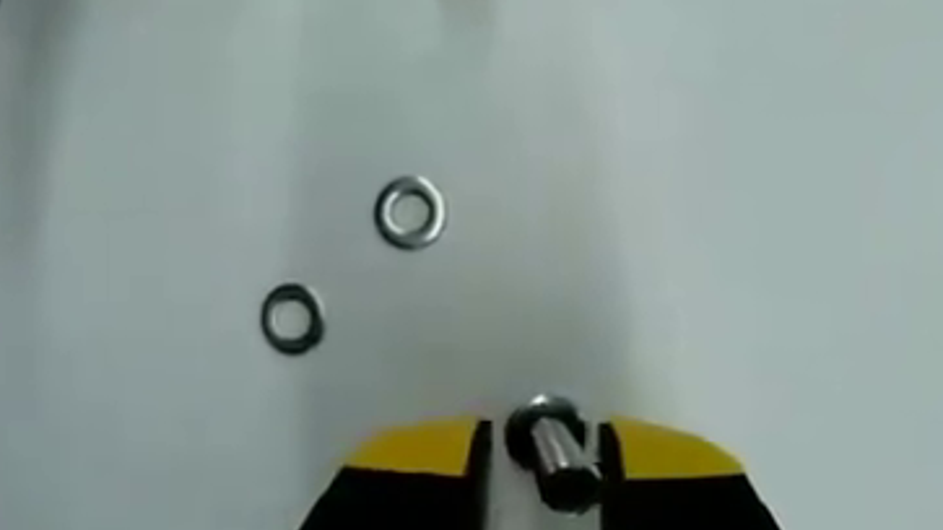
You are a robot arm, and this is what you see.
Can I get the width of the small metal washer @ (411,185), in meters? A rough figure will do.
approx. 0.02 m

